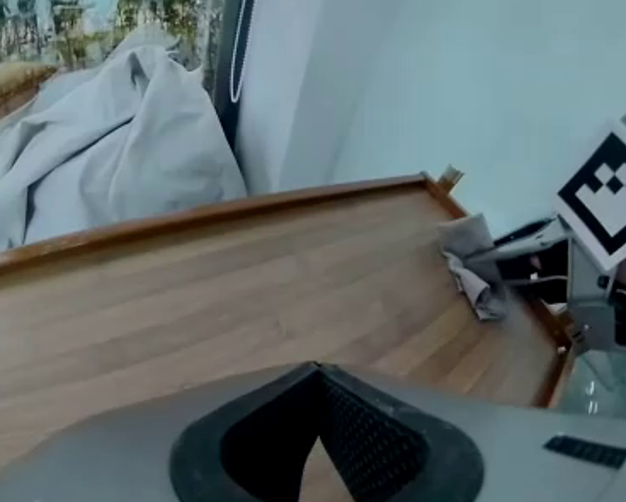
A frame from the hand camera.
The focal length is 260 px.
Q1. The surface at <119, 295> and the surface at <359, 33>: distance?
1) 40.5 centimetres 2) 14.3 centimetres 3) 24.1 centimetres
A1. 1

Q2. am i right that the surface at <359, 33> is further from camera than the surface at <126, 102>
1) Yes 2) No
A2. 2

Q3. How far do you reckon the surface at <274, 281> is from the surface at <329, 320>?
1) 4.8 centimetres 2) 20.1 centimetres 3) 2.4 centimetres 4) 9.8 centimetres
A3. 1

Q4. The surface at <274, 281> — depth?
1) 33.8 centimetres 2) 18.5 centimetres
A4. 2

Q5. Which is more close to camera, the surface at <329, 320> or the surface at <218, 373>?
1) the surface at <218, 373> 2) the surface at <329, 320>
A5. 1

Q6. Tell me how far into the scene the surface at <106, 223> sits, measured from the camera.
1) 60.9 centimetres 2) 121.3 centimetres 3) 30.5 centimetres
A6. 3

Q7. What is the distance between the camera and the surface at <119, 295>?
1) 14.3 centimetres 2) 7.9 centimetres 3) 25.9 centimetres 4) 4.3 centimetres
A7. 1

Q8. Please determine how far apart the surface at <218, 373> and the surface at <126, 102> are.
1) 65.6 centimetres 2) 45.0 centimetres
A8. 2

